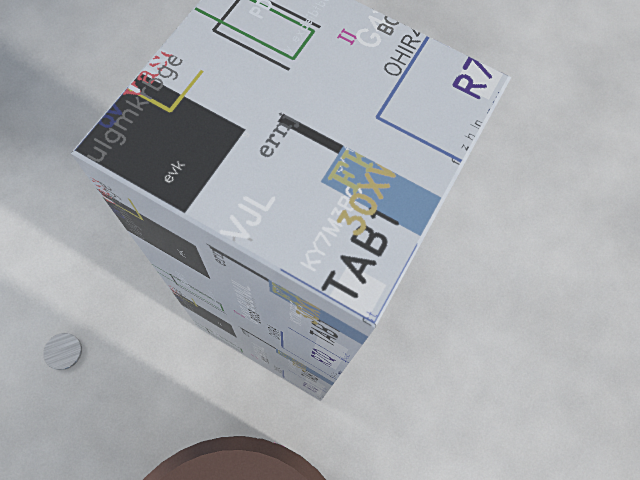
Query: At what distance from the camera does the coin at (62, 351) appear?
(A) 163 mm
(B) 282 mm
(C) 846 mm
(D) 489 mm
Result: (B)
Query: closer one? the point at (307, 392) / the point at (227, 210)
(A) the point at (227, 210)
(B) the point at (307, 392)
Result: (A)
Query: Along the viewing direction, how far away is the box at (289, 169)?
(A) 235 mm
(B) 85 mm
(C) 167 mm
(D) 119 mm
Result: (D)
